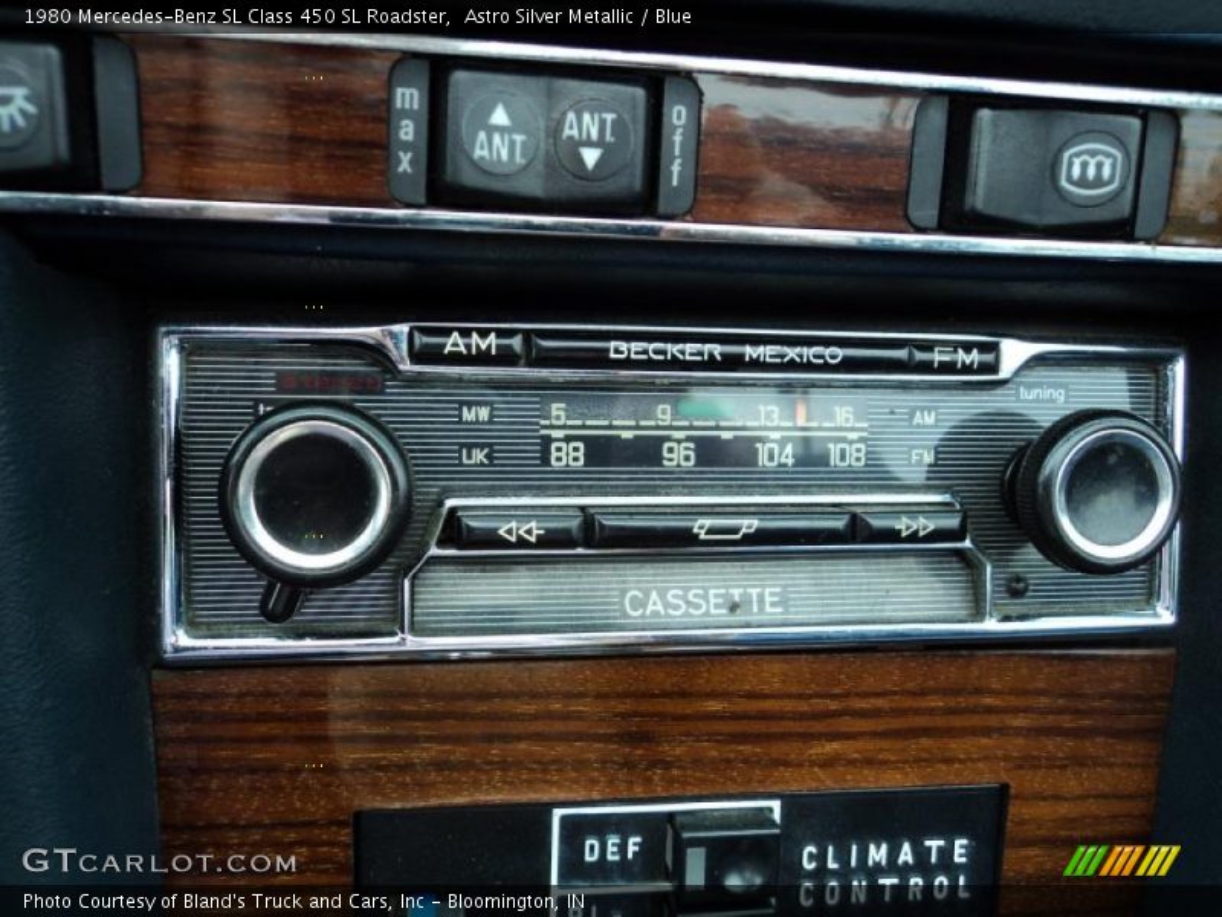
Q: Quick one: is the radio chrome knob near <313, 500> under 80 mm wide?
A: Yes.
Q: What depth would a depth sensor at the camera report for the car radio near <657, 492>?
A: Estimated at 299 mm.
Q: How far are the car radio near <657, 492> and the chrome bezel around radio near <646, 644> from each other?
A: It's about 28 mm.
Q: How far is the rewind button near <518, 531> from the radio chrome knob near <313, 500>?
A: I'd say 36 mm.
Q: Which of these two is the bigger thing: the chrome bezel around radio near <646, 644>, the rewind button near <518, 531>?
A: Probably the chrome bezel around radio.
